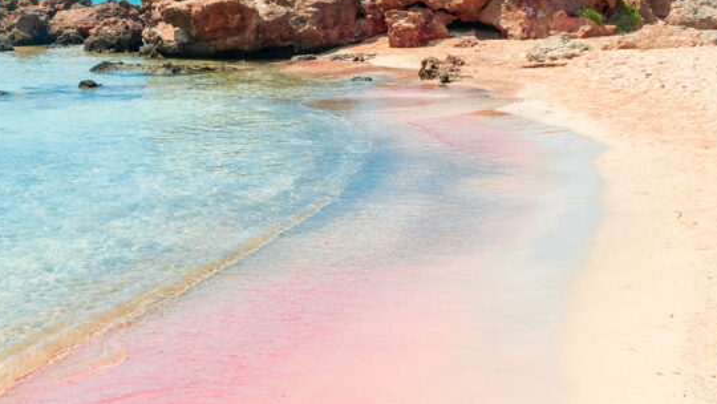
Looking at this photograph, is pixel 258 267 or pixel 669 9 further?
pixel 669 9

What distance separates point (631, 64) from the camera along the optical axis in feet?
52.7

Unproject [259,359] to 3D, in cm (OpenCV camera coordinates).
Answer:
(-57, 89, 448)

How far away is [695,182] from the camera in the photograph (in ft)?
26.3

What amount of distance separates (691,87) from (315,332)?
10.2m

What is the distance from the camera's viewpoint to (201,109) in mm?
14523

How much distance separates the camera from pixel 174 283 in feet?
18.9

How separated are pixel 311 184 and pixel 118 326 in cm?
420

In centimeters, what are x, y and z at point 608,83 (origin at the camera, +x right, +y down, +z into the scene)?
(446, -216, 1502)

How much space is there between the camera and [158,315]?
5.17 metres

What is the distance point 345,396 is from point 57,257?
325cm

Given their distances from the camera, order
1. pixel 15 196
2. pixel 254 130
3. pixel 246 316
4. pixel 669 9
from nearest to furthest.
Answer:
pixel 246 316 → pixel 15 196 → pixel 254 130 → pixel 669 9

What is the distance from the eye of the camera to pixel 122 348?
183 inches

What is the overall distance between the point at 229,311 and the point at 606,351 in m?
2.29

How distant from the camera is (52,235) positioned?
6730mm

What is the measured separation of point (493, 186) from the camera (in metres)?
8.45

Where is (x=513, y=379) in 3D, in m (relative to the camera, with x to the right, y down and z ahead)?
(0.78, 0.91, 4.25)

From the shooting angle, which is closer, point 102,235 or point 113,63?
point 102,235

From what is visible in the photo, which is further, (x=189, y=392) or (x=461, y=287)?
(x=461, y=287)

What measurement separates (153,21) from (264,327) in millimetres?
22798

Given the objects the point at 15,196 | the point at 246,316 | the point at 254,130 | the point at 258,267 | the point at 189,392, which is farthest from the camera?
the point at 254,130

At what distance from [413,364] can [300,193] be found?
170 inches

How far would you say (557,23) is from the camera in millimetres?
21639
